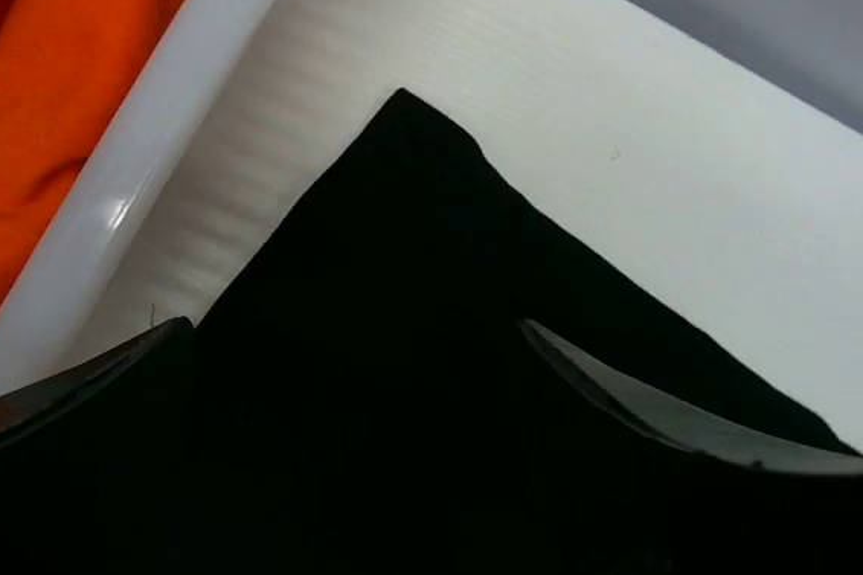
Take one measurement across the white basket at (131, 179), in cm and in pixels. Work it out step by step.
Real span ≈ 1.7 cm
Edges: (107, 133), (172, 171)
Span in pixels = √((172 - 107)² + (171 - 133)²) = 75 px
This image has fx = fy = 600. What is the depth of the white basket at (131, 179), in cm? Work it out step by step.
Depth = focal length × real span / span in pixels = 600 × 1.7 / 75 = 13.6 cm
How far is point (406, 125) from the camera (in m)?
0.220
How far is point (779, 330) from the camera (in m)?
0.227
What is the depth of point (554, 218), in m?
0.223
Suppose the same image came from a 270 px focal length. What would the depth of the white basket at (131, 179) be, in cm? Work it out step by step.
Depth = focal length × real span / span in pixels = 270 × 1.7 / 75 = 6.1 cm
